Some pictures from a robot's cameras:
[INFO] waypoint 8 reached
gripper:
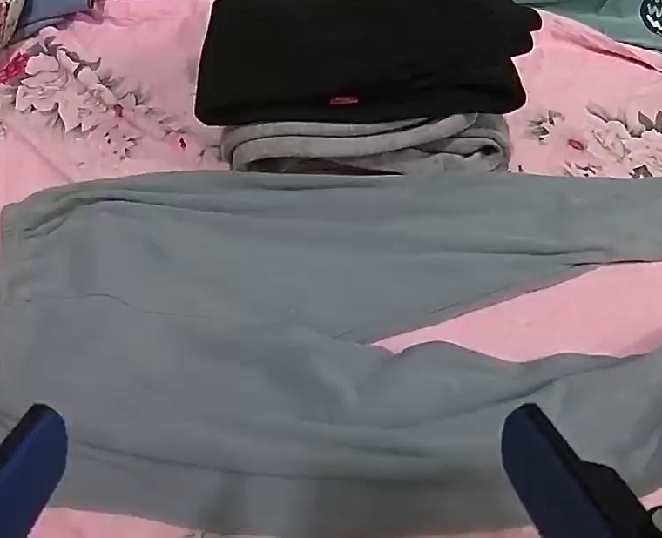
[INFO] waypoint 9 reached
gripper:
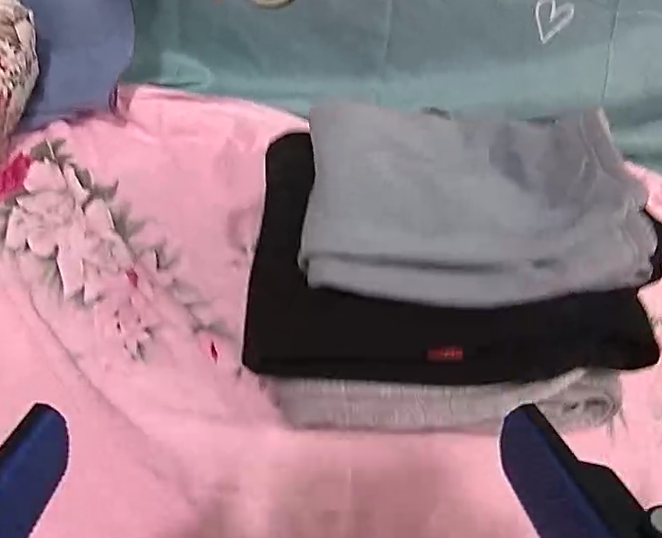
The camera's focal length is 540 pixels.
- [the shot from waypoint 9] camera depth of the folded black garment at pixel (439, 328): 27.1 cm
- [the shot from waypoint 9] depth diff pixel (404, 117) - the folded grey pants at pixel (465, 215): 5.2 cm
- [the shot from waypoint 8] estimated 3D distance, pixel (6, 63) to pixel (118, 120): 23.5 cm
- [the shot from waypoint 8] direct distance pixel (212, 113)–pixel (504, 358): 26.5 cm
